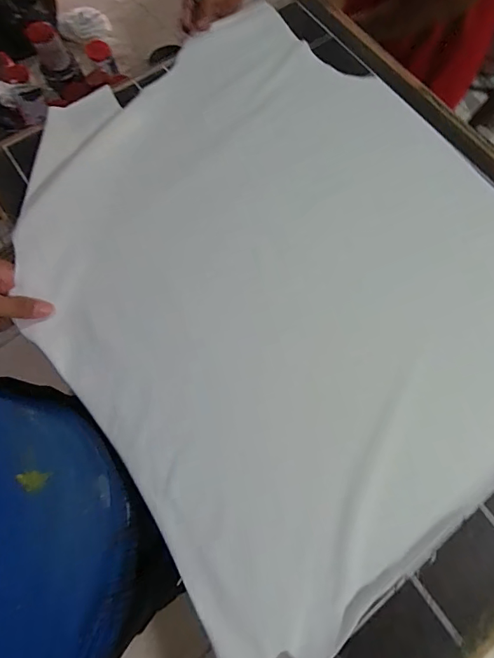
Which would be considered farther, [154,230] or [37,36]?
[37,36]

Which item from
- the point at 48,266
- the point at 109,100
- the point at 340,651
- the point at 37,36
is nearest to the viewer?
the point at 340,651

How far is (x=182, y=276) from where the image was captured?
49.0cm

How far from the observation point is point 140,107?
516 mm

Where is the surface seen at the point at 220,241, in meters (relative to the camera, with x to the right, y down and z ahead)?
(-0.030, -0.118, 0.486)

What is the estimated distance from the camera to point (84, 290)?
48.0cm

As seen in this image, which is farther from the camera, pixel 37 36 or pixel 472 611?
pixel 37 36

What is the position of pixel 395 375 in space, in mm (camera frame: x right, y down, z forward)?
(174, 47, 449)

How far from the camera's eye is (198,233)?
0.491 m

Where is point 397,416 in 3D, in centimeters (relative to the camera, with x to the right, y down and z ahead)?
(17.3, 9.1, 44.4)

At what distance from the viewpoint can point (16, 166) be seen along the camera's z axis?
52.6 cm

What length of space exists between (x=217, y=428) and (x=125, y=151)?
1.239ft

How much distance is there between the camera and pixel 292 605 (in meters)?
0.408

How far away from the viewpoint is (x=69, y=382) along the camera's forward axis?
1.531 feet

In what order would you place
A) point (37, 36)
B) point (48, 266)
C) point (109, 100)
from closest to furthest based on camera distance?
1. point (48, 266)
2. point (109, 100)
3. point (37, 36)

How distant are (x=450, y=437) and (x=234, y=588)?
0.879ft

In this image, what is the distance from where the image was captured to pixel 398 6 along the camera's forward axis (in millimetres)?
655

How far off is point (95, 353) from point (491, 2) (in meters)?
0.927

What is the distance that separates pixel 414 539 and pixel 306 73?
2.060 ft

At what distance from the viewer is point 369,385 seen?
0.457m

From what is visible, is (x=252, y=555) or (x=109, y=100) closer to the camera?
(x=252, y=555)

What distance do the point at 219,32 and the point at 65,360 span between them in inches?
21.54

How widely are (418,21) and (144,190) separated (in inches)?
26.22
